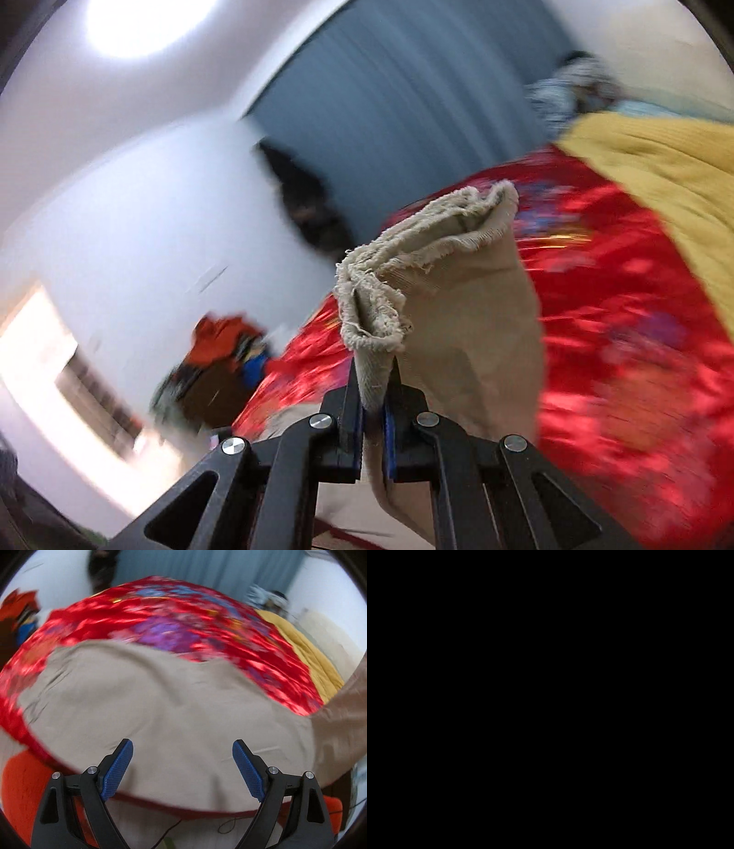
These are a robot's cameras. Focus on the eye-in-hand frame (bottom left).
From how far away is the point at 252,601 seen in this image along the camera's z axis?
1553mm

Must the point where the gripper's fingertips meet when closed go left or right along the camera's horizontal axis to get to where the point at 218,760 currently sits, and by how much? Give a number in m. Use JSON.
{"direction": "right", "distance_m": 0.048}

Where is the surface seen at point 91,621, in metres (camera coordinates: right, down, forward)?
(-0.266, -0.236, 0.304)

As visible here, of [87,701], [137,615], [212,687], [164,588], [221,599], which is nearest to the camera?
[87,701]

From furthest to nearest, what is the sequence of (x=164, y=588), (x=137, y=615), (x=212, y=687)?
1. (x=164, y=588)
2. (x=137, y=615)
3. (x=212, y=687)

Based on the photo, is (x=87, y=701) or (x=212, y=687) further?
(x=212, y=687)

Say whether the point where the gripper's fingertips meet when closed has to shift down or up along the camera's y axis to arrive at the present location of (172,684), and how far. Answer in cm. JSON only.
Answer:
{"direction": "up", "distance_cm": 6.2}

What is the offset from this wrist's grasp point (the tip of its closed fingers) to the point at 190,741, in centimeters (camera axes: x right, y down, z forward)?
(1.2, 1.7, 4.7)

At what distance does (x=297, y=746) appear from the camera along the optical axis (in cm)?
22.8

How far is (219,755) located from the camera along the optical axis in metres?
0.177

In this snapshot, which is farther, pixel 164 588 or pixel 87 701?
pixel 164 588

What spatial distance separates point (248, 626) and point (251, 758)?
73.9cm

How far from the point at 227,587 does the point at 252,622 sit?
55.57 inches

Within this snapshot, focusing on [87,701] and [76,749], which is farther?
[87,701]

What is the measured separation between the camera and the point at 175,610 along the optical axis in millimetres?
425

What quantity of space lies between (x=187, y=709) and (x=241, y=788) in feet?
0.457

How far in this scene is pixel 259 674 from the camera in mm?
350

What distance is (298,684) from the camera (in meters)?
0.419

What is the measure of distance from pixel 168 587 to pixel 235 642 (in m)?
0.733

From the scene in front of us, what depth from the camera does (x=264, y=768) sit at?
0.068 meters

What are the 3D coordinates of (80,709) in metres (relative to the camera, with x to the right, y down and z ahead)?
(-0.135, 0.009, 0.154)

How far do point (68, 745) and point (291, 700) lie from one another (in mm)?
517

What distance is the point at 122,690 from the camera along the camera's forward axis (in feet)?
0.619

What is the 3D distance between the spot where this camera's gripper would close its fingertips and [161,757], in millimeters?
45

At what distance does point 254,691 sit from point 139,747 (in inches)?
9.30

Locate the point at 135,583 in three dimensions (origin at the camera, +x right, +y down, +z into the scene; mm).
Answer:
(-319, -806, 678)

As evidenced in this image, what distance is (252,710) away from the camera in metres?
0.244
